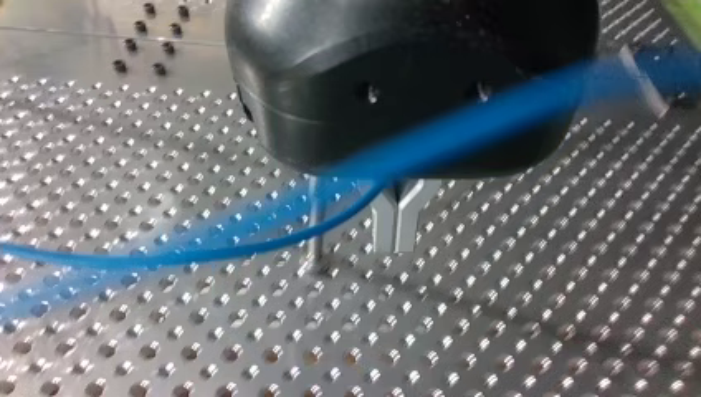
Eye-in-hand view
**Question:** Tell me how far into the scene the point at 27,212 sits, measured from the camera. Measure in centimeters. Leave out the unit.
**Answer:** 29.0

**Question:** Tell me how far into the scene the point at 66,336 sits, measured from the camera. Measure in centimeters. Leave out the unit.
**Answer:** 24.9

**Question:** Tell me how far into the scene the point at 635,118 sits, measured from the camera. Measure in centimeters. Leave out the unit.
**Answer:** 41.4

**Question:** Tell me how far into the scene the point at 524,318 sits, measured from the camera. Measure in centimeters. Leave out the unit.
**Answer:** 27.7

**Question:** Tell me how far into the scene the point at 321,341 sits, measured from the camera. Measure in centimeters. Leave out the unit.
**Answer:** 25.8

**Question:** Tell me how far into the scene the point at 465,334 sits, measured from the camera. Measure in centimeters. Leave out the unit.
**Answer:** 26.7

